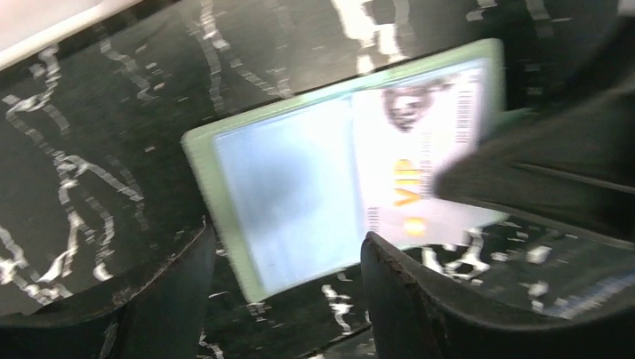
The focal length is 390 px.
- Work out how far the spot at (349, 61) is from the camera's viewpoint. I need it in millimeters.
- 186 millimeters
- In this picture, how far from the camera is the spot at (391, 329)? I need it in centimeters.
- 10.5 centimeters
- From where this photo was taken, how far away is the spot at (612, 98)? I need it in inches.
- 5.8 inches
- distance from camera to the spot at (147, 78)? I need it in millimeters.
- 165 millimeters
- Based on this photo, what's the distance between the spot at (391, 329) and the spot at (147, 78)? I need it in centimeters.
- 14.1 centimeters
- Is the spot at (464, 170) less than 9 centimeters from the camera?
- No
